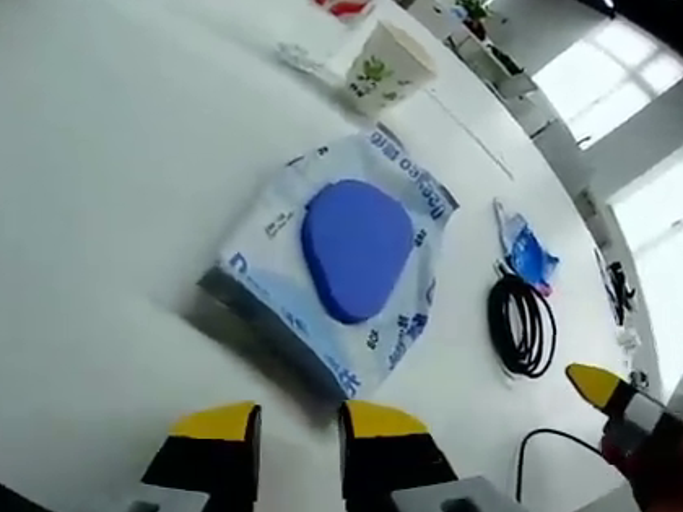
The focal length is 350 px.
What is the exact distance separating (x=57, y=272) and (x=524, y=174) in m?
0.809

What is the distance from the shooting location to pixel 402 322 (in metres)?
0.211

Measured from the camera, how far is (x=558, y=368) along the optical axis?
1.280 feet

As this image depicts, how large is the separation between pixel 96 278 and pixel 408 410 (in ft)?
0.611

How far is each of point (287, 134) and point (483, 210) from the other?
0.906 ft

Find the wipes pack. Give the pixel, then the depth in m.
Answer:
(332, 264), 0.189 m

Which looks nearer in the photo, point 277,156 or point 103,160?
point 103,160

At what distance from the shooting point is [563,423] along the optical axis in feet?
1.149

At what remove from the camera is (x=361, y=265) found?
204 mm

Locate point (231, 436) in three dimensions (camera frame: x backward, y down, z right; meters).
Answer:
(-0.083, 0.051, -0.029)

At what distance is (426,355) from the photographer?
0.225 metres

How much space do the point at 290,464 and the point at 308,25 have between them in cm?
31.3

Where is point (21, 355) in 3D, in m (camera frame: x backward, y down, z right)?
(-0.085, 0.040, -0.122)

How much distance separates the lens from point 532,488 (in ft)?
0.836

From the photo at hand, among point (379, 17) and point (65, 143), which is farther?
point (379, 17)

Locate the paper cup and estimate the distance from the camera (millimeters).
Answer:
(387, 65), 261 millimeters

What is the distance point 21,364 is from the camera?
0.084 meters

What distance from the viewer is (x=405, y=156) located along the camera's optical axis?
275 mm

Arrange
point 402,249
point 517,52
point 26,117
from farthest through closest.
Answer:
point 517,52, point 402,249, point 26,117
